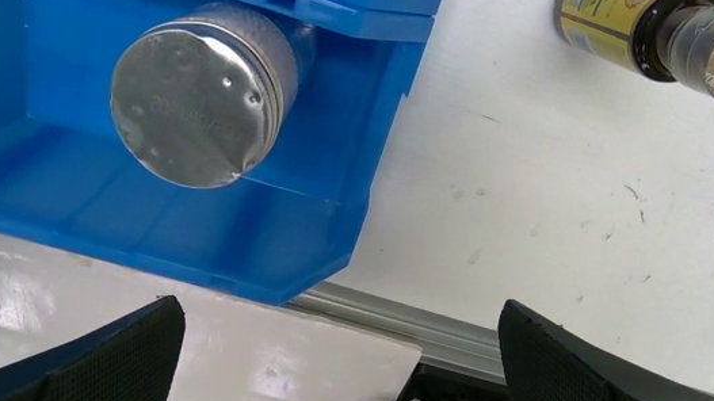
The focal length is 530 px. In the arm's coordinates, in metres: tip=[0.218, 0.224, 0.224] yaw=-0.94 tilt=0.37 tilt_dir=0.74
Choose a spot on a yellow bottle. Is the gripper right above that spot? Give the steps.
Yellow bottle: at (633, 27)
Going straight down, the gripper lands at: (365, 133)
Error right in the image ≈ 0.112 m
Error up in the image ≈ 0.062 m
Image right, in the arm's axes = (cos(yaw), sin(yaw)) = (cos(-0.94), sin(-0.94)) = (0.590, -0.808)
Image up, in the arm's axes = (-sin(yaw), cos(yaw)) = (0.808, 0.590)
Move = error right × image right + error up × image up = 0.112 × (0.590, -0.808) + 0.062 × (0.808, 0.590) = (0.116, -0.054) m
Goal = tip + move = (0.218, 0.224) + (0.116, -0.054) = (0.334, 0.170) m
Length of the move = √(0.116² + (-0.054)²) = 0.128 m
Lined up (within 0.02 m)? 0.128 ≥ 0.02, so no
